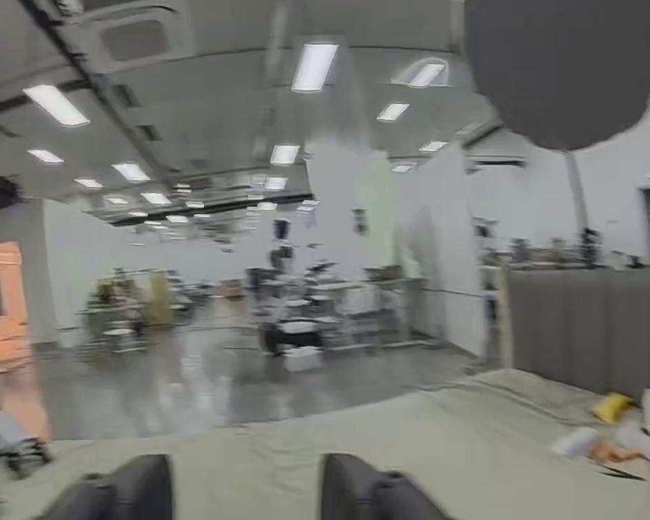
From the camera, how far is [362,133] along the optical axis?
661.5cm

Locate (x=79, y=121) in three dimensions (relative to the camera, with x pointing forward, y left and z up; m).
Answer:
(4.373, 3.261, 1.999)

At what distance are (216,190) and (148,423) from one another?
5.991 metres

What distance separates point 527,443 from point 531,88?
112.5 cm

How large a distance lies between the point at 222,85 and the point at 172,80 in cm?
100.2

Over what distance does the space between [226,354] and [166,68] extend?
17.635 feet

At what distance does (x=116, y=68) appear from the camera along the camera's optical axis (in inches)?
128.84

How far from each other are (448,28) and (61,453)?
8048mm

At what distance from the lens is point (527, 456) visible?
0.732 m

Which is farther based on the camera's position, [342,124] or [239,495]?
[342,124]

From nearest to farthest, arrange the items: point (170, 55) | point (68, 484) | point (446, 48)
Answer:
point (68, 484)
point (170, 55)
point (446, 48)

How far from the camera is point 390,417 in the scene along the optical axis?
1.099 metres

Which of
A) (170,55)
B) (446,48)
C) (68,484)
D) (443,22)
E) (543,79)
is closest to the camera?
(68,484)

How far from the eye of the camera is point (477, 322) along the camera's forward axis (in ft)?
10.027

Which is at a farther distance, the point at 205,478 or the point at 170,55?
the point at 170,55

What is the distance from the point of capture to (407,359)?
3555 millimetres

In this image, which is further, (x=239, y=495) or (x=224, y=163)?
(x=224, y=163)

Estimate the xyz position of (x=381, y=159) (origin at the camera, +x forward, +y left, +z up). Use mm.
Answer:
(4407, -673, 1161)

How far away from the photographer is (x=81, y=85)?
13.058 ft

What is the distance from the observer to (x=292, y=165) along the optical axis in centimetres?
803.5

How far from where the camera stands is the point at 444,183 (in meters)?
3.357

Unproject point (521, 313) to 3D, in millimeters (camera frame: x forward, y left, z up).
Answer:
(1276, -702, -172)

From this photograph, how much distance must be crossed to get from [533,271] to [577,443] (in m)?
0.644
